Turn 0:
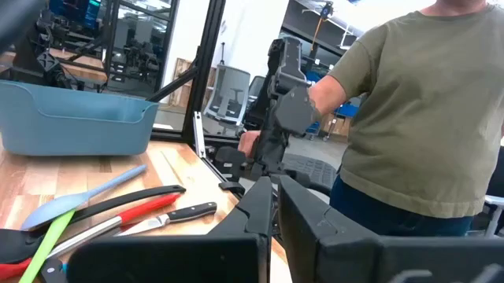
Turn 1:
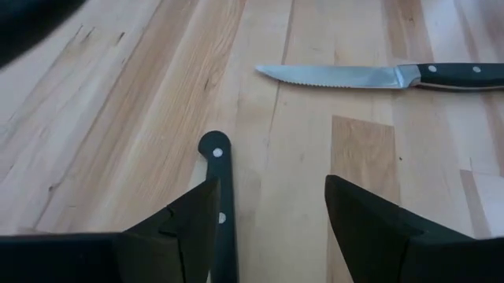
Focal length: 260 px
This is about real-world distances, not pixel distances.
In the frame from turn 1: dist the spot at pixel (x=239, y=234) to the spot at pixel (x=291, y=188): 4.1 cm.
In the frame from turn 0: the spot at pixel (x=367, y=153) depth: 60.1 cm.
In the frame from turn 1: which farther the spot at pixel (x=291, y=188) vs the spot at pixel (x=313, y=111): The spot at pixel (x=313, y=111).
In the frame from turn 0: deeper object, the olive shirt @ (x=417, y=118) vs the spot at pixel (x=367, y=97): The spot at pixel (x=367, y=97).
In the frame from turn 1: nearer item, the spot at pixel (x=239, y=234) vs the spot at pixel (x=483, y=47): The spot at pixel (x=239, y=234).
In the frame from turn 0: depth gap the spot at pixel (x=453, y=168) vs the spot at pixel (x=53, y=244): 19.9 cm.
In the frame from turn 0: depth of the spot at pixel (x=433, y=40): 52.2 cm.
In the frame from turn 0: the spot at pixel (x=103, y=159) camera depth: 54.9 cm.
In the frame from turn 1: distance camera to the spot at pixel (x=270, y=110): 18.3 cm.
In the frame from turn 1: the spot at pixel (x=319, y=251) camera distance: 13.9 cm.
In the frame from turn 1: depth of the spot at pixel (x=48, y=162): 15.5 cm.
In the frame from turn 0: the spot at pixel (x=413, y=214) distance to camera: 54.5 cm.
